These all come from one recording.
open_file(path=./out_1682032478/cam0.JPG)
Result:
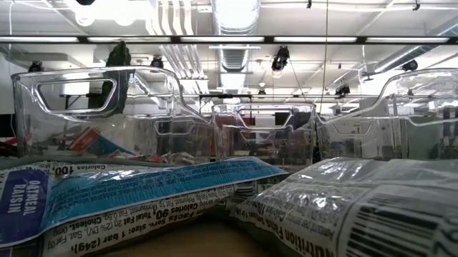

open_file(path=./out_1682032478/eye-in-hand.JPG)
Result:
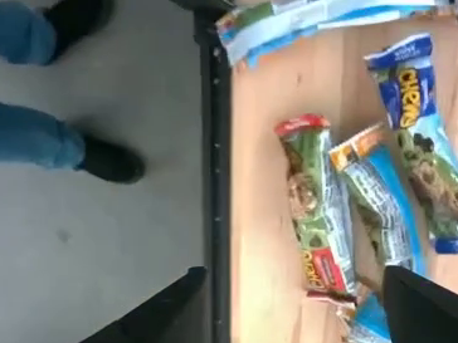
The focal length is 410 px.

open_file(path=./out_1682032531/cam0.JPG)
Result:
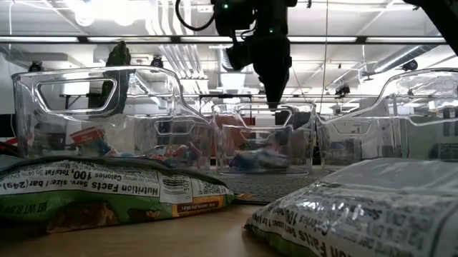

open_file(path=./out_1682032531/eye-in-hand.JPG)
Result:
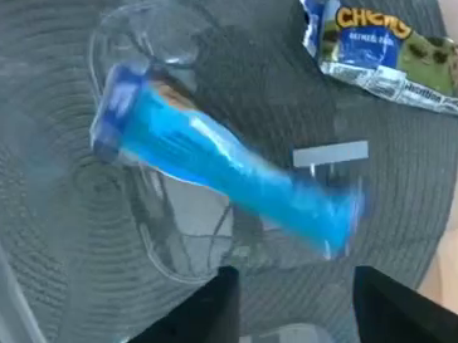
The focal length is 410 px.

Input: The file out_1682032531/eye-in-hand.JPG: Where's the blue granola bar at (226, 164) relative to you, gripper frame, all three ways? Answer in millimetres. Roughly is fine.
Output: 29 mm to the left, 11 mm up, 92 mm forward.
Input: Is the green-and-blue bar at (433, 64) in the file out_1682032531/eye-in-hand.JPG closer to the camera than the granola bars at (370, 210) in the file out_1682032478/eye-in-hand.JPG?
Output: Yes.
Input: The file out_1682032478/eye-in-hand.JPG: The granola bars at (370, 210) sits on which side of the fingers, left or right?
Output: Right.
